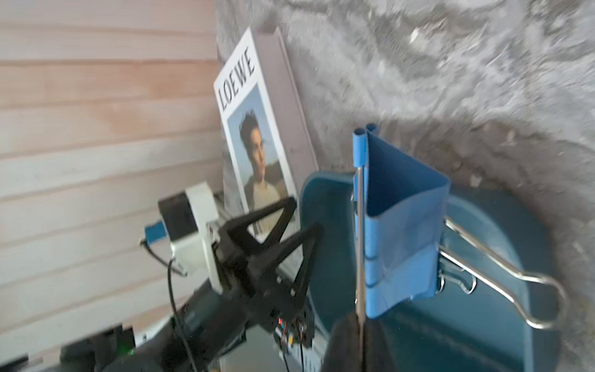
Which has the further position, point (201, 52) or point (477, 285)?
point (201, 52)

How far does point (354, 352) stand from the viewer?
0.07 meters

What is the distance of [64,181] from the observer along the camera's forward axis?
2.356 feet

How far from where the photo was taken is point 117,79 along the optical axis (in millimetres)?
695

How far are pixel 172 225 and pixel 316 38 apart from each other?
24.5 cm

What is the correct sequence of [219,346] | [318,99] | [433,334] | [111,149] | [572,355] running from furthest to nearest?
[111,149] > [318,99] > [219,346] > [433,334] > [572,355]

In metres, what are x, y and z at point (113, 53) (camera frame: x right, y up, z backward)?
(-0.306, 0.216, -0.677)

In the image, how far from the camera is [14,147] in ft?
2.19

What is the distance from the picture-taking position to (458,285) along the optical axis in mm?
324

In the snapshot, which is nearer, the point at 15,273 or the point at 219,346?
the point at 219,346

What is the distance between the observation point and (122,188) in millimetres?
769

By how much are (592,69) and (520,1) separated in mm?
65

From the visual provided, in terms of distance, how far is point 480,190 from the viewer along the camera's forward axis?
0.26 meters

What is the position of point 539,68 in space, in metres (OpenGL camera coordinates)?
(0.164, 0.073, -0.223)

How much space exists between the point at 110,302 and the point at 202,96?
411 mm

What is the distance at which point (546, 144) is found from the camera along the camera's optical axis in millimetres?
231

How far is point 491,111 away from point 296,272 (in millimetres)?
243

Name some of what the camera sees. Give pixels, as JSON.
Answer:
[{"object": "blue clip", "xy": [404, 235]}]
